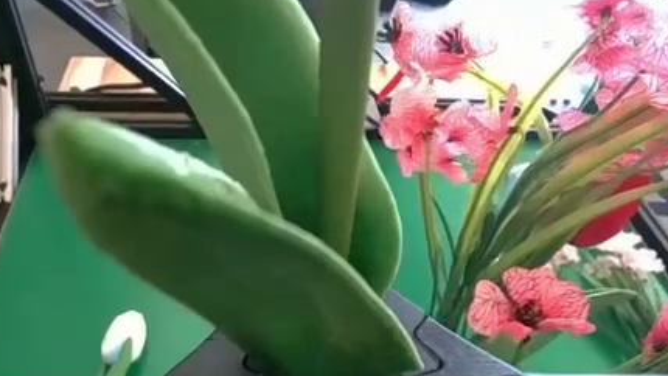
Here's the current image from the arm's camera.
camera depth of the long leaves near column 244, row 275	6 centimetres
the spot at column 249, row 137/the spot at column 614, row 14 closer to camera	the spot at column 249, row 137
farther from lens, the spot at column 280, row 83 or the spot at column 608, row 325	the spot at column 608, row 325
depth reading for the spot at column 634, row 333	52 centimetres
